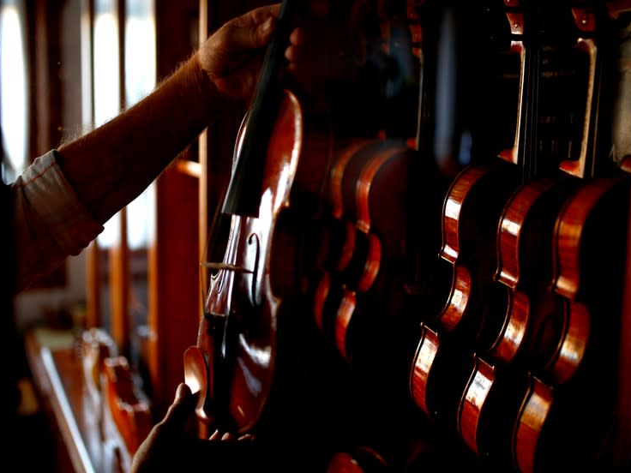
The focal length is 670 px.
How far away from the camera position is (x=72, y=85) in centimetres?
226

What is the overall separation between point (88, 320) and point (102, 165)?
6.07 feet

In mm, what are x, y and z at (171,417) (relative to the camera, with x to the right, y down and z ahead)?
(-173, 219, 804)

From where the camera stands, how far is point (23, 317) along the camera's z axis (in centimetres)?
291

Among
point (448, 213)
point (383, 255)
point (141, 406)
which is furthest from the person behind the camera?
point (141, 406)

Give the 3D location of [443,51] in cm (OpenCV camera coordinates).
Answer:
(18, -26, 93)

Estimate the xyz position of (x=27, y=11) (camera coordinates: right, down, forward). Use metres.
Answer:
(-1.10, -0.86, 2.54)

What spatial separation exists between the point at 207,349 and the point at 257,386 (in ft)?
0.28

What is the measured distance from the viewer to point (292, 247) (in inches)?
37.0

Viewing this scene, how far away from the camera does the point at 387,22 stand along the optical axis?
0.99 meters

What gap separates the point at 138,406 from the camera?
5.36ft

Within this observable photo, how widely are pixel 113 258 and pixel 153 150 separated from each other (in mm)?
1302

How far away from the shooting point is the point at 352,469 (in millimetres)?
941

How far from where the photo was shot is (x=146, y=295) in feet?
6.98

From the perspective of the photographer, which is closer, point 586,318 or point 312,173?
point 586,318

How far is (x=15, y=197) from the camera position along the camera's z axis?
2.78 ft

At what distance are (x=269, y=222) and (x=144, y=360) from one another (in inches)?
49.4

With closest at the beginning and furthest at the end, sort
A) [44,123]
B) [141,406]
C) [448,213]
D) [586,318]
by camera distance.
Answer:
[586,318] → [448,213] → [141,406] → [44,123]

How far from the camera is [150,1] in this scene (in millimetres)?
1587

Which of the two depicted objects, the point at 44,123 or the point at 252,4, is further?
the point at 44,123

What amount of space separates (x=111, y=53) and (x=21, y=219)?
122cm

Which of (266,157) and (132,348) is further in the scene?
(132,348)

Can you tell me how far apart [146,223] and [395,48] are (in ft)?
3.53
